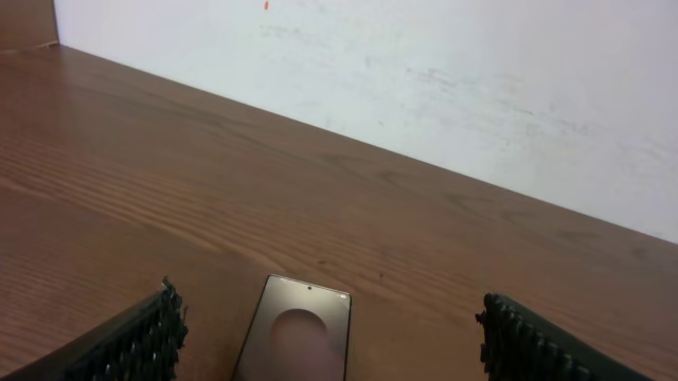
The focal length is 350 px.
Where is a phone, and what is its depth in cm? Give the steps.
Position in the image: (295, 347)
Edges: (249, 327), (347, 336)
Apparent size = √((347 - 249)² + (336 - 327)²) = 98 px
Physical size ≈ 7.7 cm
Depth = focal length × physical size / apparent size = 350 × 7.7 / 98 = 27.5 cm
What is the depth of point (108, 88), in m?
0.517
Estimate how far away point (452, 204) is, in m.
0.523
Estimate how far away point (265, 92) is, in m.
0.601
